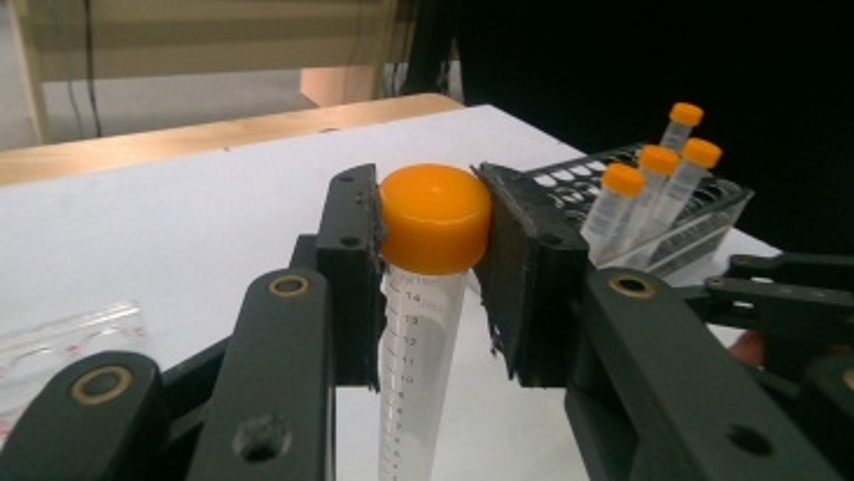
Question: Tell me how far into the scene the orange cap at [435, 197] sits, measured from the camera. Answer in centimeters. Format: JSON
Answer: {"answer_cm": 9.6}

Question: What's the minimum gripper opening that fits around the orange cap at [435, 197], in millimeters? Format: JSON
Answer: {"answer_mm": 19}

